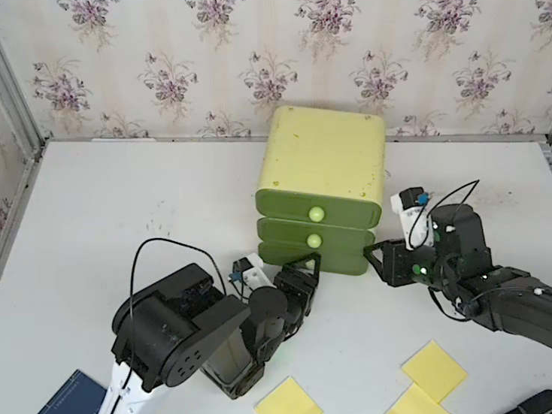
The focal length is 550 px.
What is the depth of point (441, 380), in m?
0.891
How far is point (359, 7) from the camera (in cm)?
104.6
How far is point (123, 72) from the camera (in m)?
1.144
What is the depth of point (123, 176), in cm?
121.8
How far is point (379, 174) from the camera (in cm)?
87.9
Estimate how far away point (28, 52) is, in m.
1.081
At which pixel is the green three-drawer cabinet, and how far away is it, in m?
(318, 197), 0.849 m
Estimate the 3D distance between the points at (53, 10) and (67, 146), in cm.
33.3
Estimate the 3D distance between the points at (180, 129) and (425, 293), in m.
0.674
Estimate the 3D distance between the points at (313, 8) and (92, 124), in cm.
55.6
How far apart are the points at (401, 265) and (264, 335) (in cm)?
22.9
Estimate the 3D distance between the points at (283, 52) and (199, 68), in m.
0.178
